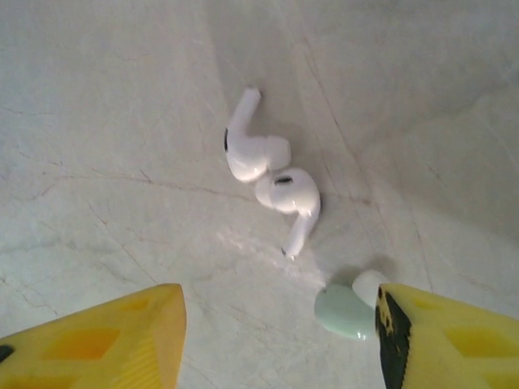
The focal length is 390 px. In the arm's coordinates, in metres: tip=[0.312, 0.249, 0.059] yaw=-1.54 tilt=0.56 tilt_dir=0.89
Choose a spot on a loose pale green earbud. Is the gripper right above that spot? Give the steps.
Loose pale green earbud: at (342, 310)
Where the gripper would land: (337, 245)
Error right in the image ≈ 0.003 m
Error up in the image ≈ -0.022 m
Image right, in the arm's axes = (cos(yaw), sin(yaw)) = (cos(-1.54), sin(-1.54)) = (0.031, -1.000)
Image up, in the arm's axes = (-sin(yaw), cos(yaw)) = (1.000, 0.031)
Move = error right × image right + error up × image up = 0.003 × (0.031, -1.000) + (-0.022) × (1.000, 0.031) = (-0.022, -0.004) m
Goal = tip + move = (0.312, 0.249) + (-0.022, -0.004) = (0.290, 0.245) m
Distance to move = √((-0.022)² + (-0.004)²) = 0.022 m
Lined up (within 0.02 m)? 0.022 ≥ 0.02, so no
